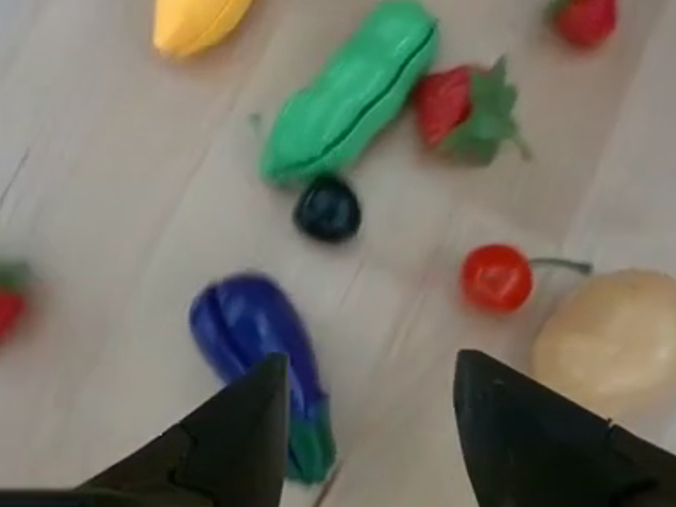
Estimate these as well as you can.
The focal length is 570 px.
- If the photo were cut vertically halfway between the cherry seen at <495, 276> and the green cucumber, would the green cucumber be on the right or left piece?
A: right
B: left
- B: left
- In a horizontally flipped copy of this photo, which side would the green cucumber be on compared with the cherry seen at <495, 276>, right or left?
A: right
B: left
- A: right
